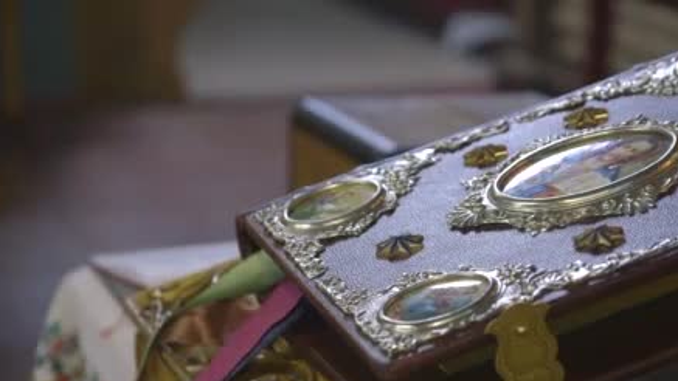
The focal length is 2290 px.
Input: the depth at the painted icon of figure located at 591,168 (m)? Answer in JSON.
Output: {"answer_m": 1.072}
